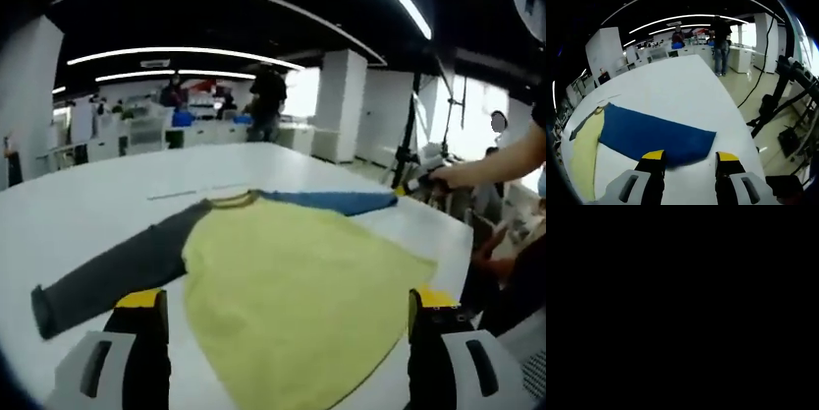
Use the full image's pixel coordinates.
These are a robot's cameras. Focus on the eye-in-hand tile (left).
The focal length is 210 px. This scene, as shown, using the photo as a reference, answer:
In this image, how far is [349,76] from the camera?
3650 mm

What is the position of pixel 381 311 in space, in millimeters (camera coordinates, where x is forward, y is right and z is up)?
(211, 133, -134)

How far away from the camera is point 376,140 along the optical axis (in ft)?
14.68

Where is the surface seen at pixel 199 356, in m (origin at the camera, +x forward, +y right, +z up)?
(0.153, -0.073, -0.145)

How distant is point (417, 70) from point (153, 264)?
3.606ft

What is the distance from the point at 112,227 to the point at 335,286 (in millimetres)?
408

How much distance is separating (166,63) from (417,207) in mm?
6830

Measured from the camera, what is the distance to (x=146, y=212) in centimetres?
38.3

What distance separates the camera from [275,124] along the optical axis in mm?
2502

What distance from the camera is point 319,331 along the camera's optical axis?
19.0 centimetres

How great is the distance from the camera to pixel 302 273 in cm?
27.5

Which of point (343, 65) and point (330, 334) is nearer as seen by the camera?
point (330, 334)

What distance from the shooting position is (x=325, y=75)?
13.106 feet

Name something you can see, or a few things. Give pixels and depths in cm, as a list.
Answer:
- long-sleeved shirt (289,287): 25.0 cm

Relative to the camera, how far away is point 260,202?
1.550ft

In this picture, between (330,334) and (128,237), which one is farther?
(128,237)

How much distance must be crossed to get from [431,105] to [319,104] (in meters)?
2.65

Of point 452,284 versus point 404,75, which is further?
point 404,75
